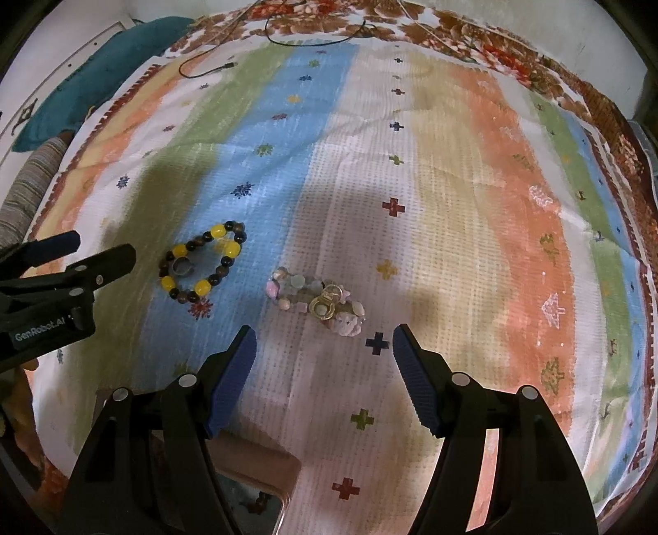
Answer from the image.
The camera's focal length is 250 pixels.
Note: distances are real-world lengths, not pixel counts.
distance between point x=524, y=352 and point x=312, y=431:
7.4 inches.
camera range to point x=524, y=352:
6.5 inches.
depth diff point x=359, y=84 - point x=435, y=247:
3.9 inches.
measured depth of point x=232, y=425:
6.1 inches.
point x=144, y=322 observed depth:
7.0 inches.
